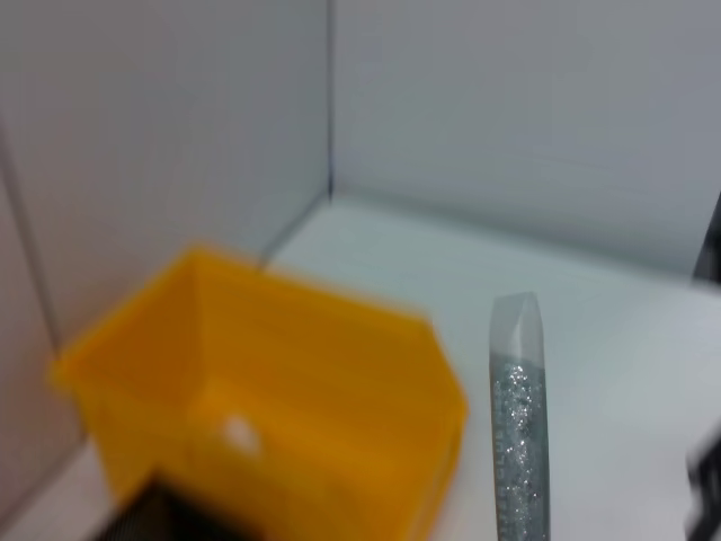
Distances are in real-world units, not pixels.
What's the spatial distance between the point at (229, 95) and the point at (309, 351)?
about 8.8 inches
Which is closest to the camera between the point at (446, 157) and the point at (708, 68)?
the point at (708, 68)
In this picture, how far from the camera is the point at (309, 351)?
about 18.9 inches
how far is the point at (492, 152) from the point at (446, 157) in real life
about 2.0 inches
